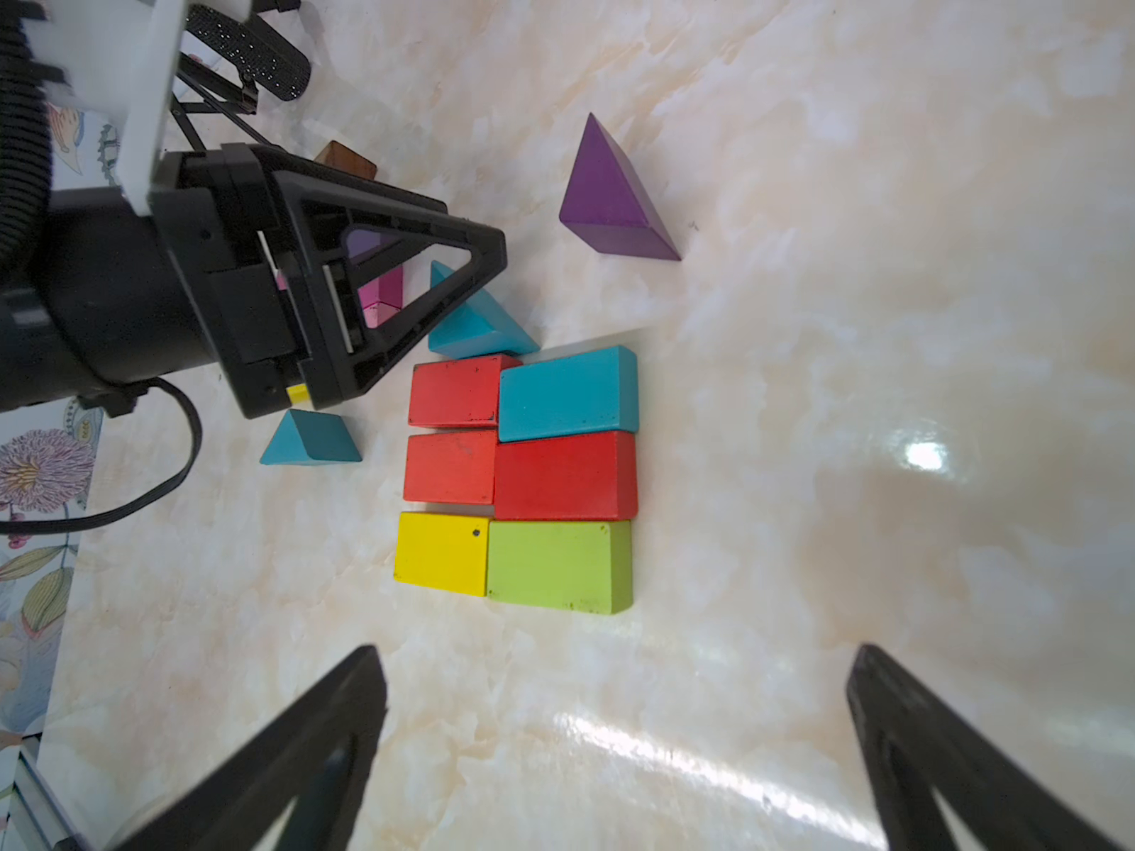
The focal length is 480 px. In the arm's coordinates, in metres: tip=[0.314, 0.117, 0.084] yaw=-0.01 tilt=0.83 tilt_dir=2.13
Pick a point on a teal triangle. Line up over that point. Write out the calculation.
Teal triangle: at (481, 325)
Spot straight below the gripper: (732, 614)
Error right in the picture ≈ -0.093 m
Error up in the picture ≈ 0.102 m
Picture right, in the arm's axes = (cos(yaw), sin(yaw)) = (cos(-0.01), sin(-0.01)) = (1.000, -0.010)
Picture up, in the arm's axes = (-sin(yaw), cos(yaw)) = (0.010, 1.000)
Move = error right × picture right + error up × picture up = -0.093 × (1.000, -0.010) + 0.102 × (0.010, 1.000) = (-0.092, 0.103) m
Goal = tip + move = (0.314, 0.117) + (-0.092, 0.103) = (0.222, 0.220) m
Distance to move = √((-0.092)² + 0.103²) = 0.138 m
Lined up to begin with (within 0.02 m)? 0.138 ≥ 0.02, so no
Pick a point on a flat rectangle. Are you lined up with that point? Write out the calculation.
Flat rectangle: at (518, 478)
Spot straight below the gripper: (732, 614)
Error right in the picture ≈ -0.083 m
Error up in the picture ≈ 0.044 m
Picture right, in the arm's axes = (cos(yaw), sin(yaw)) = (cos(-0.01), sin(-0.01)) = (1.000, -0.010)
Picture up, in the arm's axes = (-sin(yaw), cos(yaw)) = (0.010, 1.000)
Move = error right × picture right + error up × picture up = -0.083 × (1.000, -0.010) + 0.044 × (0.010, 1.000) = (-0.083, 0.045) m
Goal = tip + move = (0.314, 0.117) + (-0.083, 0.045) = (0.231, 0.162) m
Distance to move = √((-0.083)² + 0.045²) = 0.094 m
Lined up (within 0.02 m)? 0.094 ≥ 0.02, so no
